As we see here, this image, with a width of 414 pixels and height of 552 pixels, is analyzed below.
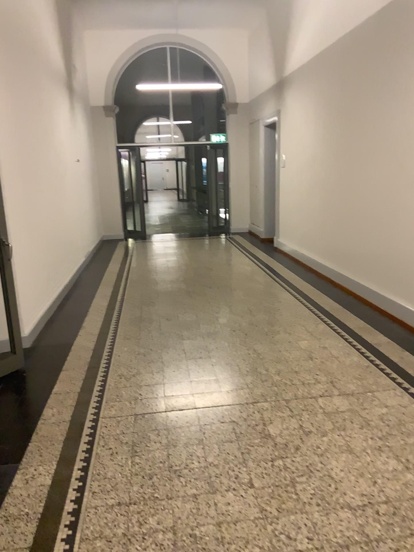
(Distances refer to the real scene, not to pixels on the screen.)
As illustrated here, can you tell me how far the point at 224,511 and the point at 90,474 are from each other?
2.44 ft

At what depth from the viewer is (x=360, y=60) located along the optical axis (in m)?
4.91

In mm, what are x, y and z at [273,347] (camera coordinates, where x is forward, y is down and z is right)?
(3936, 665, 584)

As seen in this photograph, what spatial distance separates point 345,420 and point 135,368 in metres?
1.63

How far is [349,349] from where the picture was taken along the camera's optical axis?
382cm

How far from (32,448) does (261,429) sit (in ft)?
4.33

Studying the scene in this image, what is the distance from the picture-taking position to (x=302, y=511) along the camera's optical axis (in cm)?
206

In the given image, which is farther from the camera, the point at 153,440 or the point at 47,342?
the point at 47,342

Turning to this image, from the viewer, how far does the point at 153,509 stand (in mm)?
2113

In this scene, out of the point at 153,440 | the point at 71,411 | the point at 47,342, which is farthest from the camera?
the point at 47,342

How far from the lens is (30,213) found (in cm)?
444

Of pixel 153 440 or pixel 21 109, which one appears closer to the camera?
pixel 153 440

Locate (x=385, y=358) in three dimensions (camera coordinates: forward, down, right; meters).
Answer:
(3.62, 0.70, 1.43)

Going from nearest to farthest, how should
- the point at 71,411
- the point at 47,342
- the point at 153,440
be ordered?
the point at 153,440 → the point at 71,411 → the point at 47,342

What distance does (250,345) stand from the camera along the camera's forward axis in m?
4.00

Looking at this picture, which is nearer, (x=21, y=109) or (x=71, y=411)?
(x=71, y=411)

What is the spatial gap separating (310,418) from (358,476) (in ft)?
1.84

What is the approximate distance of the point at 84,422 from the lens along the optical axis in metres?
2.85

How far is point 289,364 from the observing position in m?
3.59

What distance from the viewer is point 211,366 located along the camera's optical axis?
3.60 metres

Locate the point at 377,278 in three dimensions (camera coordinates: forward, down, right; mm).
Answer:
(4781, 86, 1792)

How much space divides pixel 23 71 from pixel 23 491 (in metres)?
3.83

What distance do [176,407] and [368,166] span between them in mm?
3289
